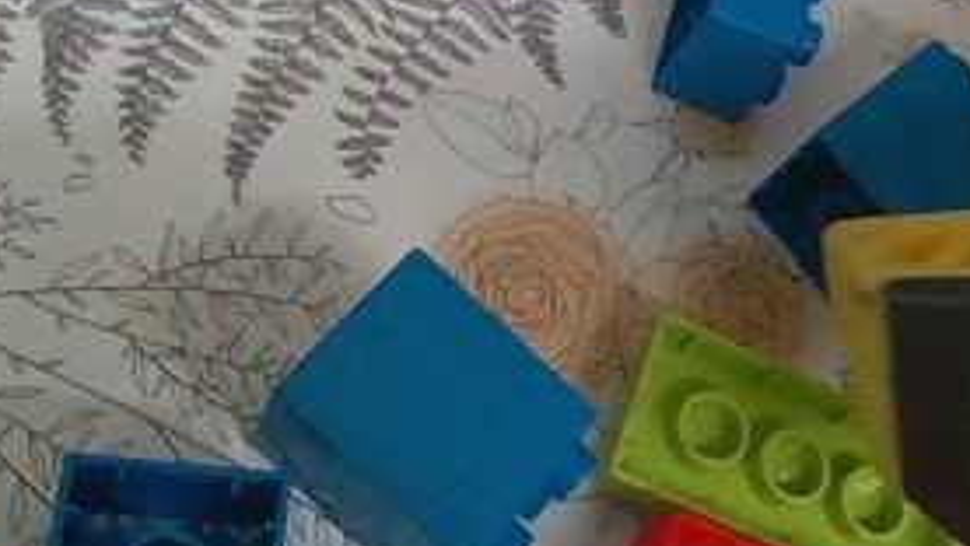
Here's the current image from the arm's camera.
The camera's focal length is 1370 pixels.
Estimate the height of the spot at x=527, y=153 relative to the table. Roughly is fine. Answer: Its height is 0 cm.
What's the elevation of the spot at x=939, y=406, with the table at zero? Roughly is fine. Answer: Its height is 7 cm.
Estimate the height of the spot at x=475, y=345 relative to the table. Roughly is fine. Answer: Its height is 3 cm.
